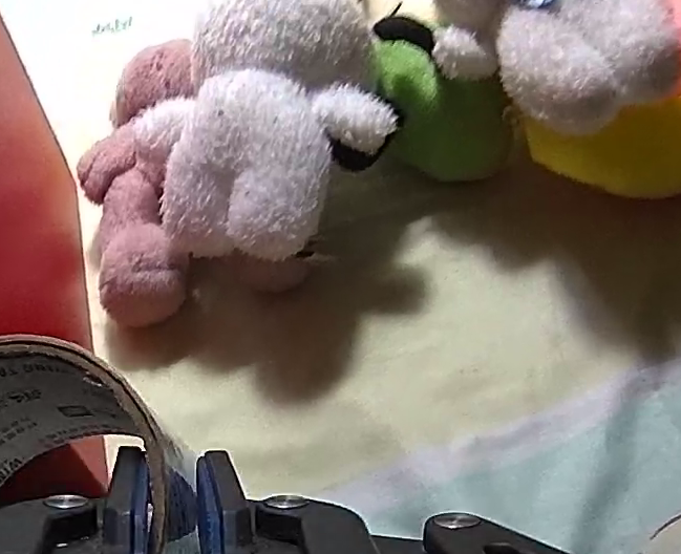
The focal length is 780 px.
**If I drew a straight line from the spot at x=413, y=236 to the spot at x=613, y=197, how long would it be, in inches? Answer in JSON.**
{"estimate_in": 3.8}

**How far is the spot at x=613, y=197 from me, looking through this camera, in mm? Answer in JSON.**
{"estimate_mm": 346}

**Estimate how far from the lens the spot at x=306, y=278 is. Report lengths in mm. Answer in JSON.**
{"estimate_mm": 340}

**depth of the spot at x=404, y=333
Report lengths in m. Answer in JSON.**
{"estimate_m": 0.314}

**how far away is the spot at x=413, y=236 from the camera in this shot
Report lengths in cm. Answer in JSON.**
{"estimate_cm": 34.7}

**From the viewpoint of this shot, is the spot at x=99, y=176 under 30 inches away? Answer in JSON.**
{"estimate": true}

